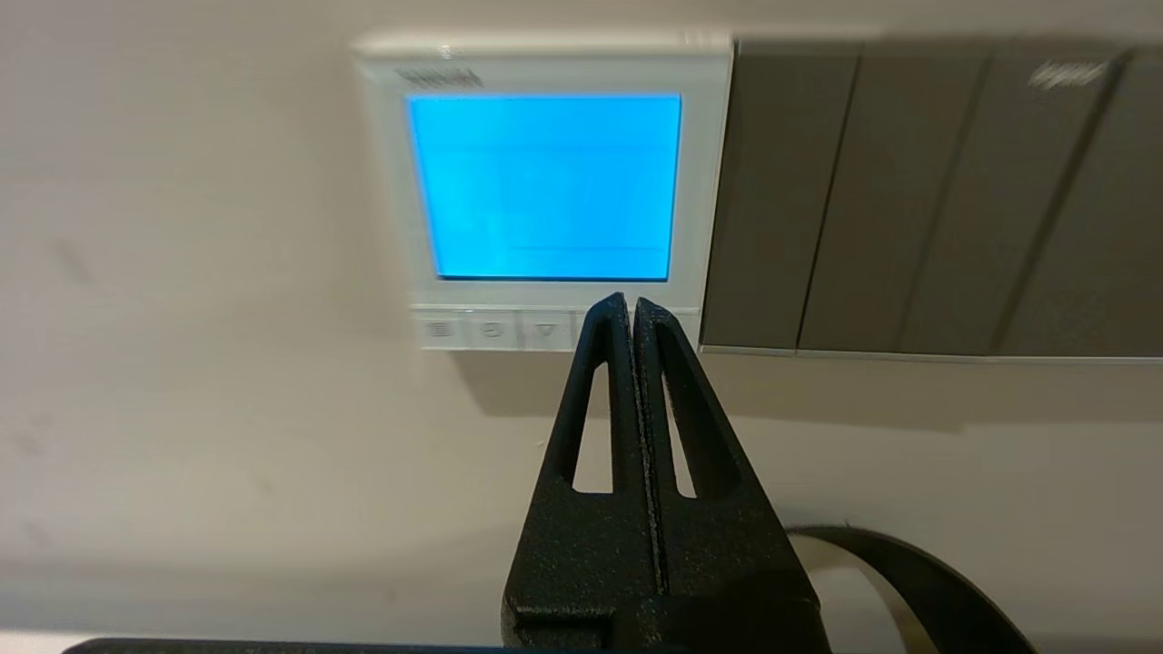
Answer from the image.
Would a line sliding down from the top of the photo reach the buttons at (x=496, y=328) before the wall control panel at (x=545, y=68)? Answer in JSON.
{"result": "no"}
If your eyes travel up the frame, which of the buttons at (x=496, y=328) or the wall control panel at (x=545, y=68) is the final one they meet? Answer in JSON.
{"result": "the wall control panel"}
